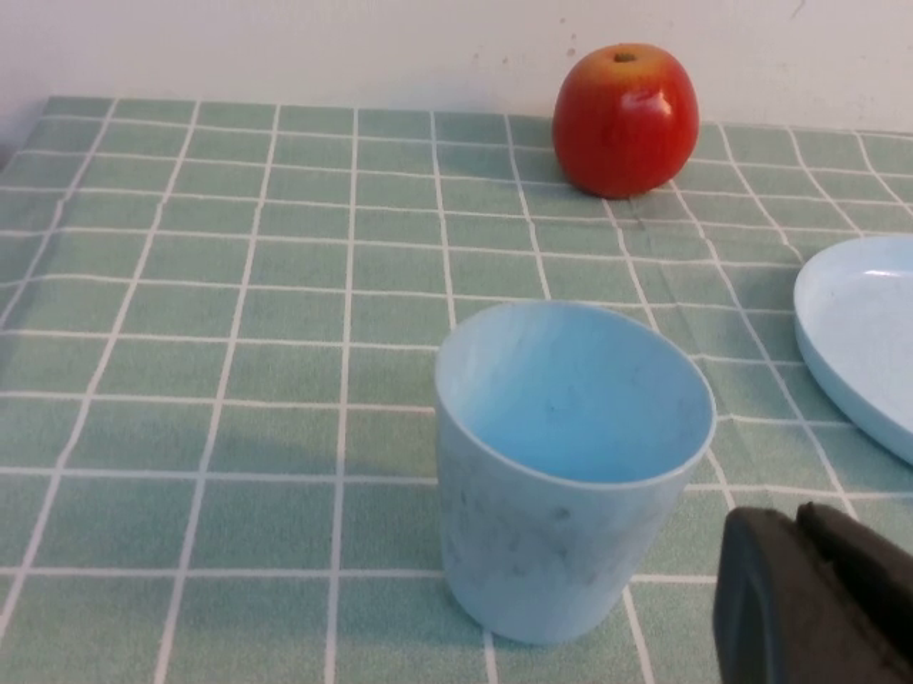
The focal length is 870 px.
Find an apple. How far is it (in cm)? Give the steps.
Position in the image: (626, 117)
Edge pixels: (626, 43), (626, 198)
Size in pixels = 198 - 43 = 155 px
Actual size: about 8.2 cm
Depth = focal length * actual size / size in pixels = 870 * 8.2 / 155 = 46.0 cm
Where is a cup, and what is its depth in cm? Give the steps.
Position in the image: (569, 462)
Edge pixels: (572, 302), (583, 634)
Size in pixels = sqrt((583 - 572)^2 + (634 - 302)^2) = 332 px
Actual size: about 10.1 cm
Depth = focal length * actual size / size in pixels = 870 * 10.1 / 332 = 26.5 cm
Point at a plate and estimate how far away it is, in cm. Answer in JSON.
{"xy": [869, 344], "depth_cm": 40.0}
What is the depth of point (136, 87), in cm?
53.0
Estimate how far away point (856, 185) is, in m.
0.536
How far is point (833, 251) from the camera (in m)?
0.435
